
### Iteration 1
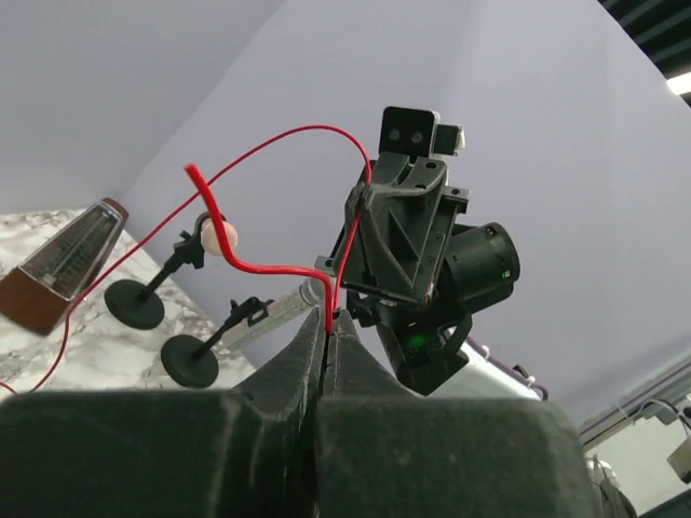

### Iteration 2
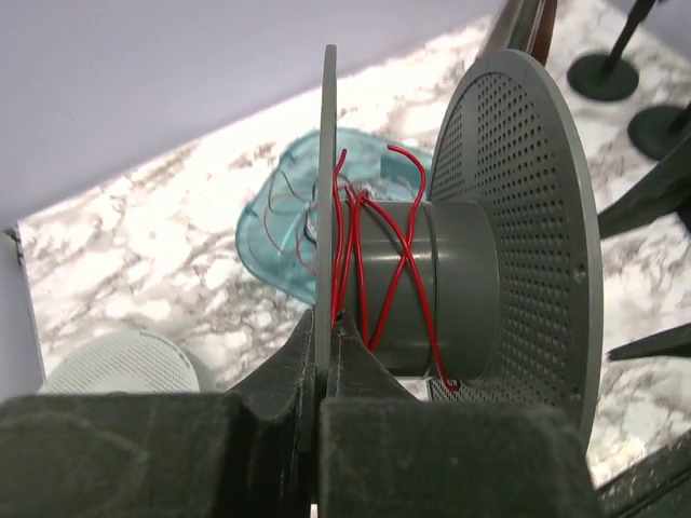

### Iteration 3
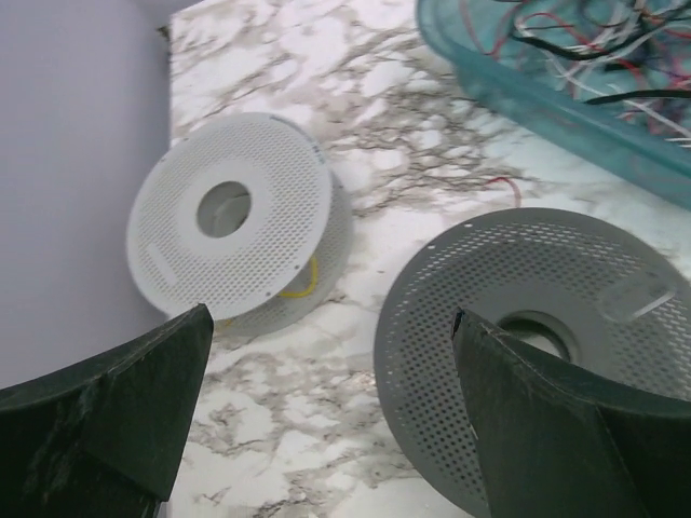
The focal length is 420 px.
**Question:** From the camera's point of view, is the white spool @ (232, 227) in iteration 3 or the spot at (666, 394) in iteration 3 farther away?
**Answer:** The white spool @ (232, 227) in iteration 3.

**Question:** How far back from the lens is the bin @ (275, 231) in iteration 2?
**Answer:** 23.3 inches.

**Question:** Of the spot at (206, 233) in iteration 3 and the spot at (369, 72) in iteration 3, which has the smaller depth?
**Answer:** The spot at (206, 233) in iteration 3.

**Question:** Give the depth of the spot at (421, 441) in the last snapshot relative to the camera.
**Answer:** 10.2 inches.

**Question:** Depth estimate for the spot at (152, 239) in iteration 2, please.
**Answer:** 25.2 inches.

